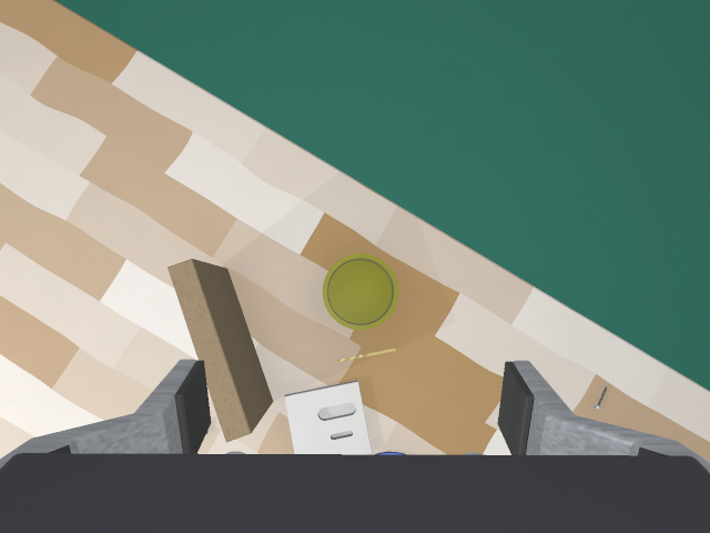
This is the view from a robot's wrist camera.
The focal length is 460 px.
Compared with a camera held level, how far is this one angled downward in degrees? 86
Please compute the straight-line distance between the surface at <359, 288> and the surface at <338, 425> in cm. 14
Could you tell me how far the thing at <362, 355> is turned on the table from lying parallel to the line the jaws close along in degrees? 12
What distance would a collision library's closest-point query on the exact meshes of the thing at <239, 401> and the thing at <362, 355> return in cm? 7
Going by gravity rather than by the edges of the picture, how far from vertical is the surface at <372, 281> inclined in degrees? 90
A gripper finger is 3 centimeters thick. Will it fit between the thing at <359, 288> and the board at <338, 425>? yes
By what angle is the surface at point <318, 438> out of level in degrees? 0
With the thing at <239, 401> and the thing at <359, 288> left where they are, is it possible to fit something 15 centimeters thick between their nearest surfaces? no
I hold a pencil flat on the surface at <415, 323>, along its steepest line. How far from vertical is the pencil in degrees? 90
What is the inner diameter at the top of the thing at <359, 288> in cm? 7
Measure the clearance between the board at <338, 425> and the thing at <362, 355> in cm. 2
